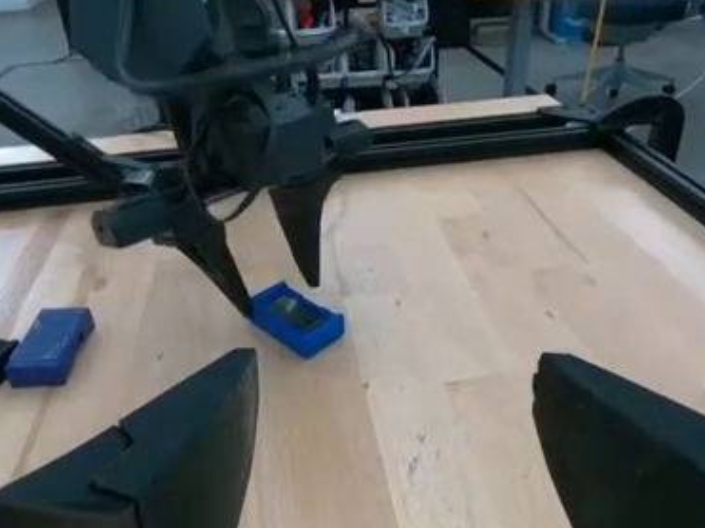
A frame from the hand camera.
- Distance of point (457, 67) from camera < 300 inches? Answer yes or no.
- yes
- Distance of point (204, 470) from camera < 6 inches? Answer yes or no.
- yes
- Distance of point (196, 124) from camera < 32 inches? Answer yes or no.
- yes
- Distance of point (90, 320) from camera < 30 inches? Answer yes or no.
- yes
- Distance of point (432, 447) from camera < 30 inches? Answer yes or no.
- yes
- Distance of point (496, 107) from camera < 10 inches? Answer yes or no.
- no
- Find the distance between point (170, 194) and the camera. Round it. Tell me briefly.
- About 13 inches from the camera.
